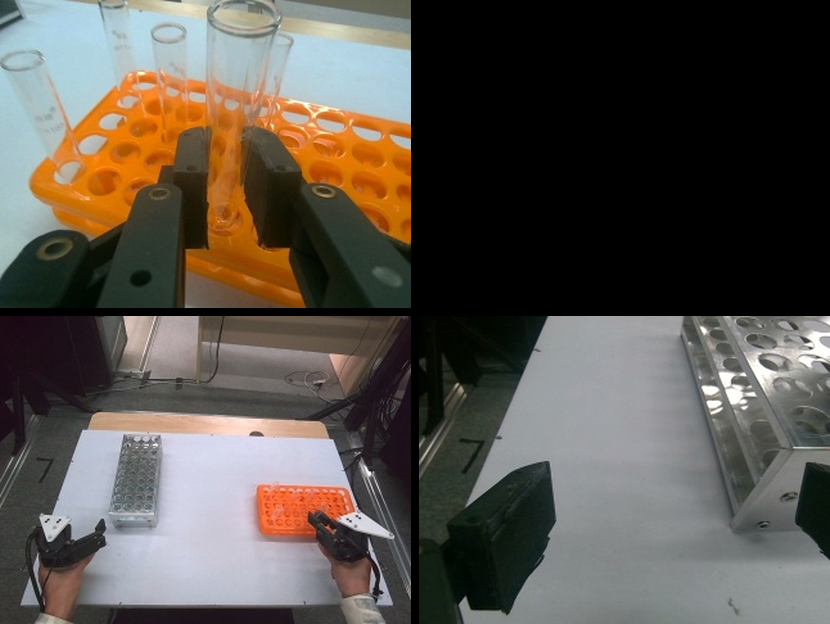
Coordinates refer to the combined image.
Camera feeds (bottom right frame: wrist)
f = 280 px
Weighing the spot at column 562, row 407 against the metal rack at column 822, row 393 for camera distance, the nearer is the metal rack at column 822, row 393.
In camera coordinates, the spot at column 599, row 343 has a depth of 11.8 inches.
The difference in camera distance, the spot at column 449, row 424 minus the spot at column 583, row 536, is 39.0 inches.
